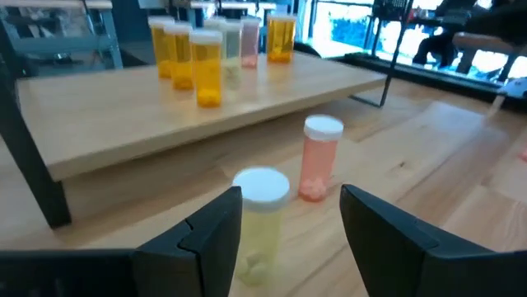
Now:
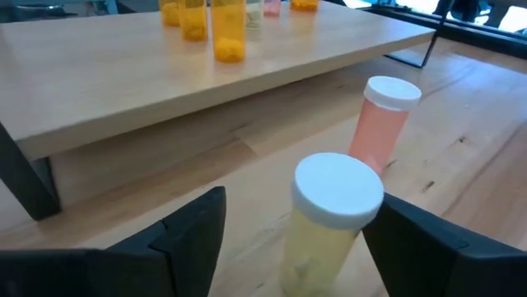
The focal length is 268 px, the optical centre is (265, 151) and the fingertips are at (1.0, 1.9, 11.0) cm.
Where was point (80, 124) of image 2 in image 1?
[92, 154]
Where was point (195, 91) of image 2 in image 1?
[181, 129]
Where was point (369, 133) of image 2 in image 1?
[311, 159]
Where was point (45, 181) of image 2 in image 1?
[61, 198]
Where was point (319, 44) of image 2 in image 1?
[288, 90]
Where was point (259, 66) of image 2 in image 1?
[236, 108]
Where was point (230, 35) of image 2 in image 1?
[209, 86]
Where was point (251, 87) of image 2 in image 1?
[228, 125]
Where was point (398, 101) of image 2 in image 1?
[327, 133]
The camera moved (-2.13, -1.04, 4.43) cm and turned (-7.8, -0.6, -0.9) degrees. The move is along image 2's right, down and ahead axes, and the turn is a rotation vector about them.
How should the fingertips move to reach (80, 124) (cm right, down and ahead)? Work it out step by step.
Same point in image 1: (92, 154)
Lens distortion: small
Without the rotation = (92, 154) rotated by (7.8, 0.6, 0.9) degrees = (95, 115)
Parallax in x = 95 - 80 = 15 px
Pixels from centre = 95 - 265 = -170 px
Depth = (focal length · move right - pixels from centre · move ahead) / parallax = (268 · (-2.13) - (-170) · 4.43) / 15 = (-570.84 - (-753.1)) / 15 = 182.26 / 15 = 12.2 cm
Right of the camera = (x - centre x) · depth / focal length = (80 - 265) · 12.2 / 268 = -8.4 cm
Down from the camera = (y - centre y) · depth / focal length = (124 - 151) · 12.2 / 268 = -1.2 cm
From the fingertips = (right, down, depth) - fingertips = (-8.4, -1.2, 12.2) - (1.0, 1.9, 11.0) = (-9.4, -3.1, 1.2) cm
If I closed now, would that point be between the fingertips? no
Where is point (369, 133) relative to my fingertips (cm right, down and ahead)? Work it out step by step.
Same point in image 1: (311, 159)
Lens distortion: small
Without the rotation = (311, 159) rotated by (7.8, 0.6, 0.9) degrees = (314, 123)
Parallax in x = 314 - 369 = -55 px
Pixels from centre = 314 - 265 = 49 px
Depth = (focal length · move right - pixels from centre · move ahead) / parallax = (268 · (-2.13) - 49 · 4.43) / (-55) = (-570.84 - 217.07) / (-55) = -787.91 / (-55) = 14.3 cm
Right of the camera = (x - centre x) · depth / focal length = (369 - 265) · 14.3 / 268 = 5.5 cm
Down from the camera = (y - centre y) · depth / focal length = (133 - 151) · 14.3 / 268 = -1.0 cm
From the fingertips = (right, down, depth) - fingertips = (5.5, -1.0, 14.3) - (1.0, 1.9, 11.0) = (4.5, -2.9, 3.3) cm
If I closed now, would that point be between the fingertips? no
